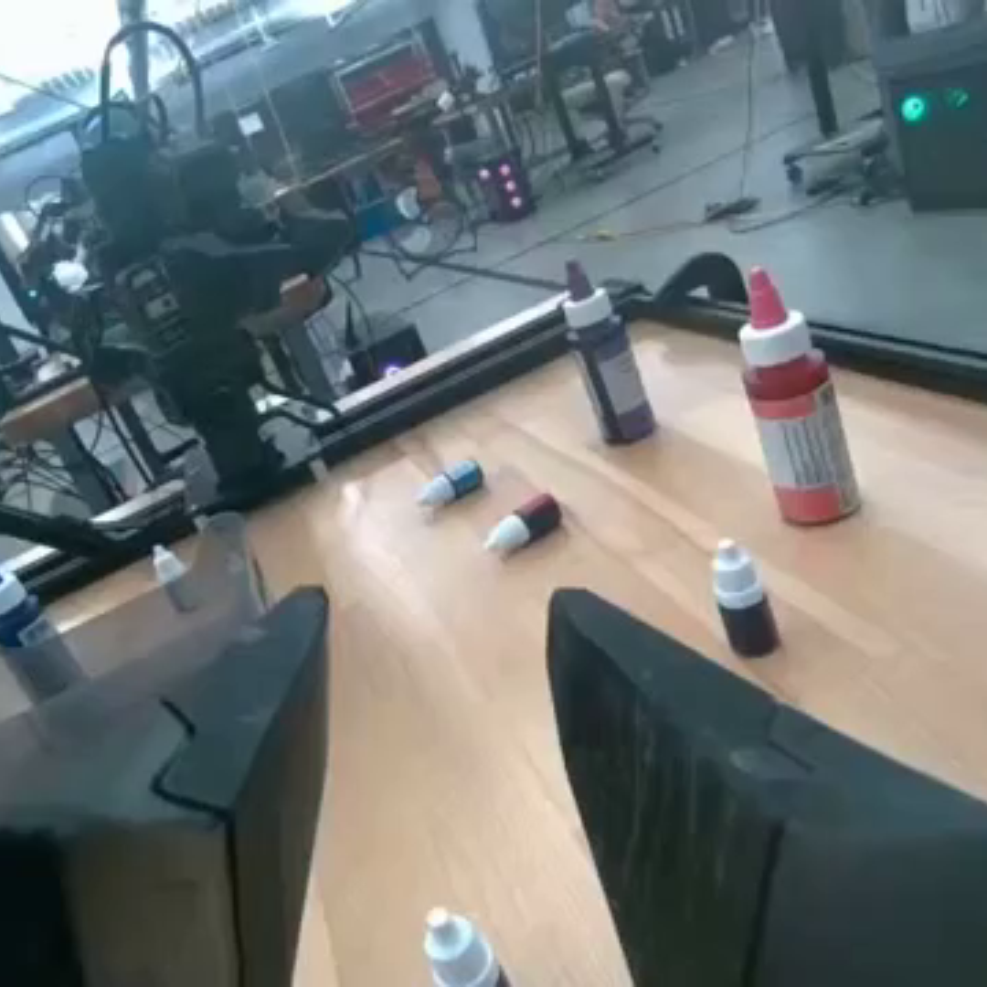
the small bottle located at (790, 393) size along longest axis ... 118 mm
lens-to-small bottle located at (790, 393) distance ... 381 mm
